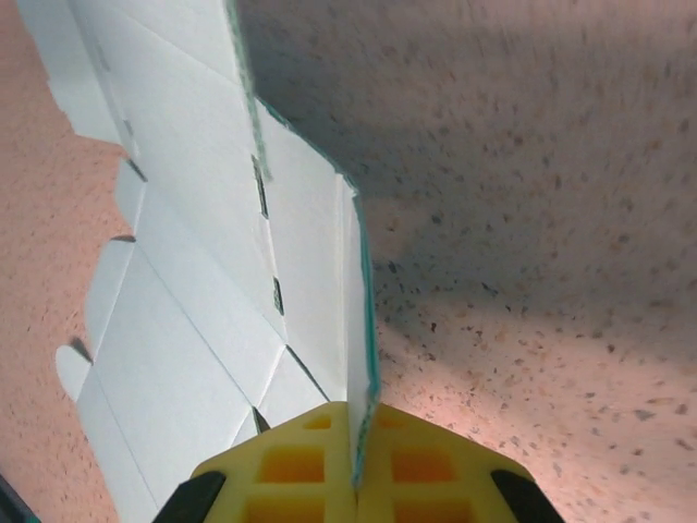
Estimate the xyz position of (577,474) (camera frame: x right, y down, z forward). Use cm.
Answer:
(7.5, 6.8, 13.8)

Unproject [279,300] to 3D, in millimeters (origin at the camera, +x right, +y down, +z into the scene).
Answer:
(-28, 13, 167)

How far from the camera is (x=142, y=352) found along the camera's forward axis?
25.4cm

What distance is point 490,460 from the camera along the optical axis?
2.57 inches

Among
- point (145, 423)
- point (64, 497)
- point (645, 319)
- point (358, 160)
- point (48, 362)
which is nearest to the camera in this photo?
point (645, 319)

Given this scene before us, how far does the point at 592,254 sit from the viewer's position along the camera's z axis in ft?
0.455

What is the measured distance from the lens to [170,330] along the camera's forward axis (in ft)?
0.772

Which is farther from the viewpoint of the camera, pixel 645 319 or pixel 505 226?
pixel 505 226

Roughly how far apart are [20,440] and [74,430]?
91mm

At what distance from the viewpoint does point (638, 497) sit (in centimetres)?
13.0

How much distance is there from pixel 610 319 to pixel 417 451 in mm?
98

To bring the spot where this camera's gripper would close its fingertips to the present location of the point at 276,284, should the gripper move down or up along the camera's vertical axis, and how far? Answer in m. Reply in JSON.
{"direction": "up", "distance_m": 0.027}

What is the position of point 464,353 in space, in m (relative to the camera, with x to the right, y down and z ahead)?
(0.043, 0.033, 0.160)

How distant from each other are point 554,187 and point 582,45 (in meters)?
0.049

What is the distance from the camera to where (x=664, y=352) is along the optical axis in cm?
12.8

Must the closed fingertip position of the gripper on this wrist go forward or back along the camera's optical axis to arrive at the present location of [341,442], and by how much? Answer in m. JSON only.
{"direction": "back", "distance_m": 0.021}

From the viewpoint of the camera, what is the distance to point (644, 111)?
0.436 ft

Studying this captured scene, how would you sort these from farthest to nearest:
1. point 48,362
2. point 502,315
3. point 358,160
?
point 48,362 → point 358,160 → point 502,315

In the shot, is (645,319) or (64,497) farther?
(64,497)

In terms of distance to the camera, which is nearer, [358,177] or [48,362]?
[358,177]

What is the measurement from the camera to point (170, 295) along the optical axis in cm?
23.7

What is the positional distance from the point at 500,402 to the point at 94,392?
27.2 cm

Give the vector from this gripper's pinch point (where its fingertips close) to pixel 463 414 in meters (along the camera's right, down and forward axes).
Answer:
(0.041, 0.021, 0.066)

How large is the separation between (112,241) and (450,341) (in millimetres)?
238

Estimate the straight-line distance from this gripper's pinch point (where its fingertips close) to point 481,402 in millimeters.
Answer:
80

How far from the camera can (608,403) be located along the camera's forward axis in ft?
0.442

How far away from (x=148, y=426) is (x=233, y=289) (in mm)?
117
